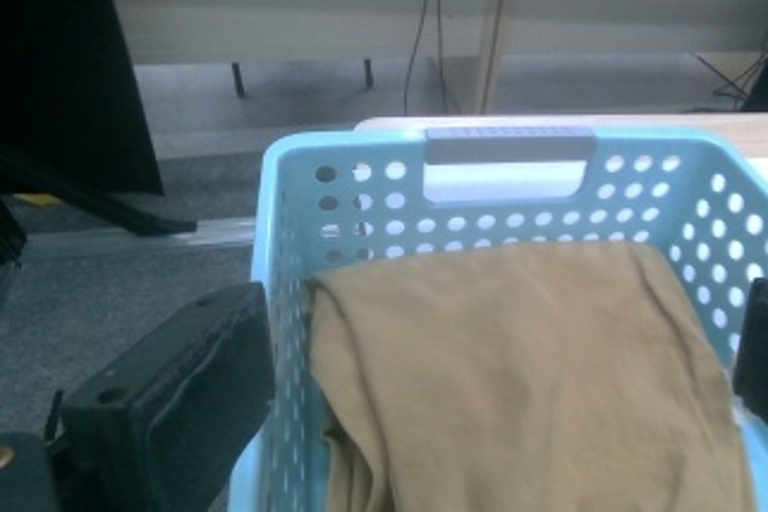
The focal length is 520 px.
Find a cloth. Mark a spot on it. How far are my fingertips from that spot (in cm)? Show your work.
Where the fingertips would meet: at (497, 305), depth ≈ 11.4 cm
Cloth: at (534, 436), depth ≈ 19.6 cm
Ahead = object depth - fingertip depth = 19.6 - 11.4 = 8.2 cm
Right of the fingertips ≈ 2.1 cm
Down from the fingertips ≈ 5.5 cm
Distance = √(ahead² + right² + down²) = √(8.2² + 2.1² + 5.5²) = 10.1 cm
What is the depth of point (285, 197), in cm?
21.2
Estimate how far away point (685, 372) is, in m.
0.225
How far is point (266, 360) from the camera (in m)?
0.091
